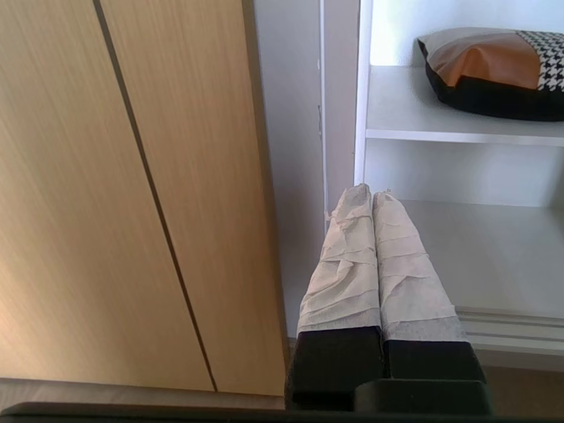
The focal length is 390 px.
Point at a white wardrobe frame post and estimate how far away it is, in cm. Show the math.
Pixel: (339, 105)
Opposite edges: (325, 106), (356, 106)
Apparent span = 356 − 325 = 31 px
True span ≈ 4.5 cm
Distance = focal length × true span / apparent span = 390 × 4.5 / 31 = 56.6 cm
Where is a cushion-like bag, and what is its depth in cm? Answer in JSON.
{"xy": [548, 70], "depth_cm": 66.2}
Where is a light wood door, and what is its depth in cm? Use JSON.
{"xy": [101, 194], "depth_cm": 47.5}
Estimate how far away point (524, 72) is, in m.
0.665
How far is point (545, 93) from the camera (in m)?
0.664
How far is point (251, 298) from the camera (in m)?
0.583
